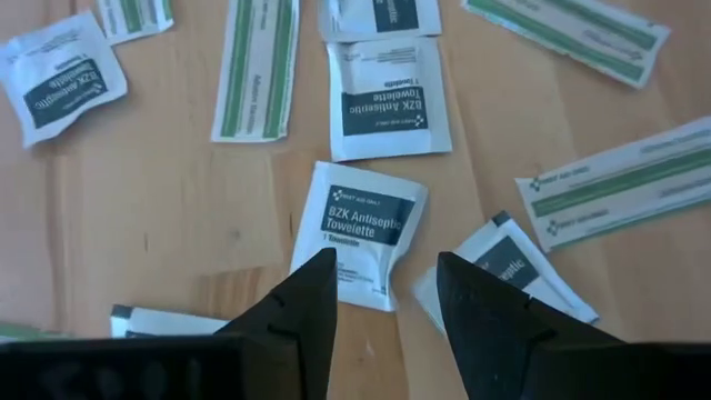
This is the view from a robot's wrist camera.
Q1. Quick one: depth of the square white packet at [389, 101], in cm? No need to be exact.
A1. It's roughly 16 cm from the lens.

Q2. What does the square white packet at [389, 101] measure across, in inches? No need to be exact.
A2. Something like 2 in.

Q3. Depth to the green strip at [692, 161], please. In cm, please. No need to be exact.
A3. Depth: 15 cm.

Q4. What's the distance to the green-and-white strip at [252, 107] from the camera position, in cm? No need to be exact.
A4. 16 cm, roughly.

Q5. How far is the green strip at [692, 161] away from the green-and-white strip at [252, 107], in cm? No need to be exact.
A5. Somewhere around 19 cm.

